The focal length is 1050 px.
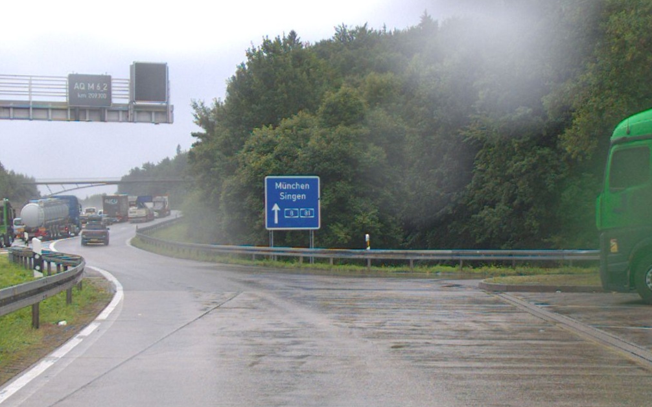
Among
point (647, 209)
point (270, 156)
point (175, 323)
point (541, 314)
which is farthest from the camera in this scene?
point (270, 156)

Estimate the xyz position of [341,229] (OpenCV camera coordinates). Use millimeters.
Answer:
(753, 1182, 50605)

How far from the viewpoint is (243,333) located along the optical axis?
1454cm

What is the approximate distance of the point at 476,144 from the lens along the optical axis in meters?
59.6

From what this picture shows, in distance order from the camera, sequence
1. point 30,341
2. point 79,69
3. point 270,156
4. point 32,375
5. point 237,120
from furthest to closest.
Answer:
1. point 237,120
2. point 270,156
3. point 79,69
4. point 30,341
5. point 32,375

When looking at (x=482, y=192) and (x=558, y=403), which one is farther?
(x=482, y=192)

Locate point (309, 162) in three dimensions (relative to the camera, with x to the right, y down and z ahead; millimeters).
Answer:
(-803, -1870, 51041)

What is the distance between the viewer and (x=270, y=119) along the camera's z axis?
61353mm

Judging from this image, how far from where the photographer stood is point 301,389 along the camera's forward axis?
31.9 feet

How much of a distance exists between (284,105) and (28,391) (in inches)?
2078

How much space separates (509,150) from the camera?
5144cm

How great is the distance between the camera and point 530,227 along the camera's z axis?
1958 inches

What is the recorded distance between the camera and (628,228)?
67.7 feet

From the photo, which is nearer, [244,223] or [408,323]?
[408,323]

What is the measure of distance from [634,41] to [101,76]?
2592cm

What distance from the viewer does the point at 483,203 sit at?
57779 mm

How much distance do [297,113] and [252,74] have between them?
31.8 feet

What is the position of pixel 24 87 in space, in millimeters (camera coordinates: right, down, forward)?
(-12391, -4527, 42983)

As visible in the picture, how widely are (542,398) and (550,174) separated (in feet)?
131

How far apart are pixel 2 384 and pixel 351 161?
42.2m

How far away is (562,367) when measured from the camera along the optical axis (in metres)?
11.2

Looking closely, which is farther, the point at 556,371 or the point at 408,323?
the point at 408,323

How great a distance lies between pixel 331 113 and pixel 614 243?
108 ft
